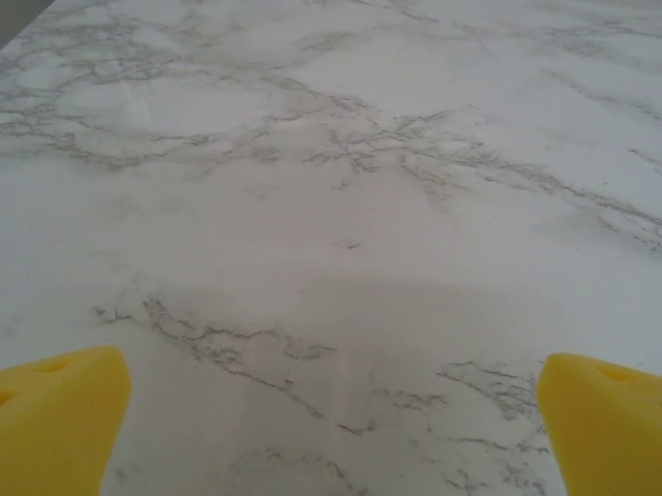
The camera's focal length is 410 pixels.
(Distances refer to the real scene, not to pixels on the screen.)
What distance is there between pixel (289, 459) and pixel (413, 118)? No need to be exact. 19 cm.
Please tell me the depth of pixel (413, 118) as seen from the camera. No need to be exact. 24 cm.
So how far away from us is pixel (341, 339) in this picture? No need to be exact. 16 cm.
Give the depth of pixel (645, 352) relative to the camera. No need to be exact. 16 cm.
